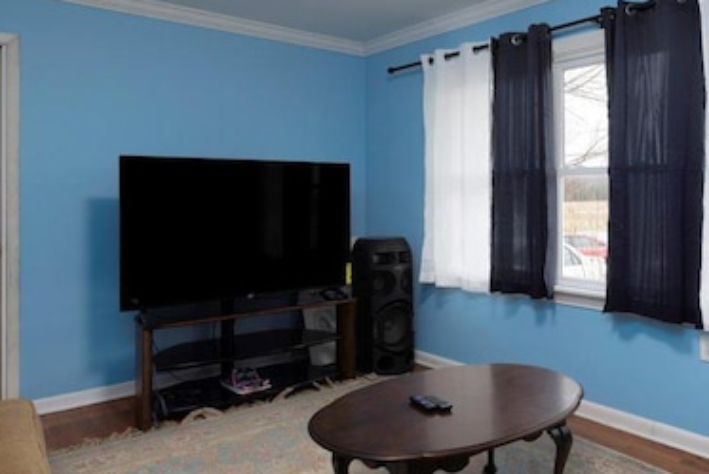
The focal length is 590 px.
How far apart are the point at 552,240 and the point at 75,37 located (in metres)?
3.07

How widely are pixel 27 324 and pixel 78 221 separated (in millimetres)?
630

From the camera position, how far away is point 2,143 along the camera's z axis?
11.2 ft

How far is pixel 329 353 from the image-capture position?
408 centimetres

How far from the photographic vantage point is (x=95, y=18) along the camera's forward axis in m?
3.59

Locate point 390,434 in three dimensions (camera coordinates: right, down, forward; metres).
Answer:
(0.13, 0.64, 1.96)

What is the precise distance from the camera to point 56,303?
11.8 ft

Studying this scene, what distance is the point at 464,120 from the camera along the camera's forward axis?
3739mm

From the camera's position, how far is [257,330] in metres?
4.28

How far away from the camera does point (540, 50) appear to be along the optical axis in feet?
10.7

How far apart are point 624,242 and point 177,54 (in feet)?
9.80

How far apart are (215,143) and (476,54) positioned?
6.09ft

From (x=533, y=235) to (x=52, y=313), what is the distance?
2.83 metres

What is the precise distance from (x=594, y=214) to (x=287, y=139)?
2.25 m

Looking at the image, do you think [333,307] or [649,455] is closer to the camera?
[649,455]

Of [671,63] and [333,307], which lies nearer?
[671,63]

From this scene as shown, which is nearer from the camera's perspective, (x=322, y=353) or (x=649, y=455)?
(x=649, y=455)

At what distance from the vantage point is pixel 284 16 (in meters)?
3.96

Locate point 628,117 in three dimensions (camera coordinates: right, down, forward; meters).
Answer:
(1.39, -0.61, 2.82)

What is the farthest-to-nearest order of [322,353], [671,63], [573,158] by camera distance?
[322,353]
[573,158]
[671,63]

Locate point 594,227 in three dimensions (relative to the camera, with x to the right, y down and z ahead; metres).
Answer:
(1.37, -0.06, 3.24)

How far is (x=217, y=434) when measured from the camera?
124 inches

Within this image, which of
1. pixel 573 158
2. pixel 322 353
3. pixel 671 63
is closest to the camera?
pixel 671 63
